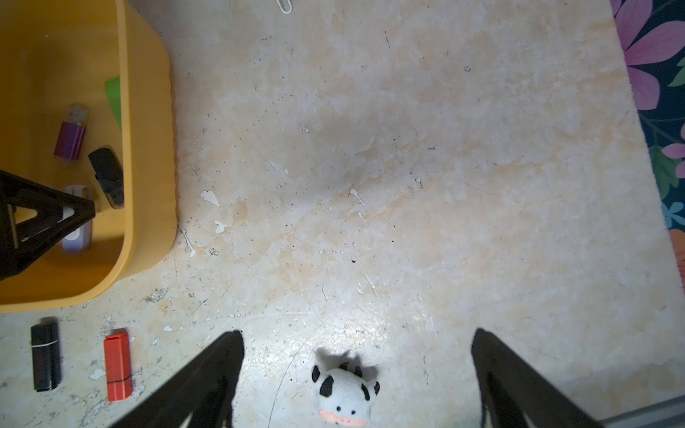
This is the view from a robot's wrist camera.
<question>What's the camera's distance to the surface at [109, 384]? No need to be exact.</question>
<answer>Its depth is about 224 millimeters.</answer>
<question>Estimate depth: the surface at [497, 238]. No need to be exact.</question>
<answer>Roughly 242 millimeters from the viewpoint.</answer>
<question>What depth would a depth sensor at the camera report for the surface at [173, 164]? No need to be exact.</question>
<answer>226 millimeters or so.</answer>
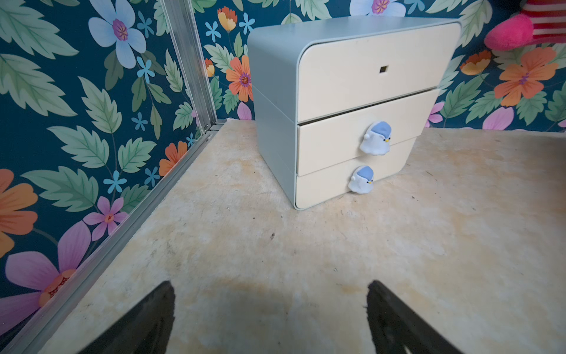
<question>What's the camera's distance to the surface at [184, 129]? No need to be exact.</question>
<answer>Its depth is about 412 millimeters.</answer>
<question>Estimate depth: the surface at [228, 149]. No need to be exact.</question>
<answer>Roughly 381 millimeters from the viewpoint.</answer>
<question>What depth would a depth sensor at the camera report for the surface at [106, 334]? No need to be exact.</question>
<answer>64 millimeters or so.</answer>
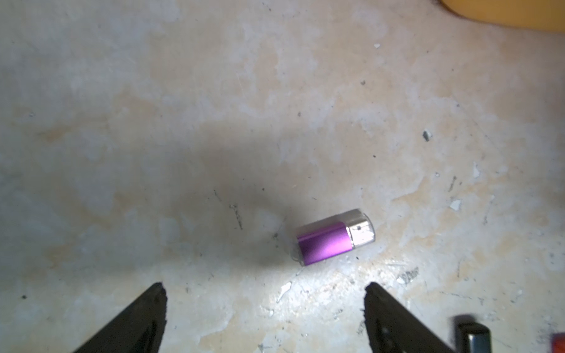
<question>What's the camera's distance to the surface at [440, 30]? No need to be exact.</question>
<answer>Its depth is about 137 millimeters.</answer>
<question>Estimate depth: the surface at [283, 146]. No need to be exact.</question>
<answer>Roughly 134 millimeters from the viewpoint.</answer>
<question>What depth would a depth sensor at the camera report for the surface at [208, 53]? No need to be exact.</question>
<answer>130 millimeters or so.</answer>
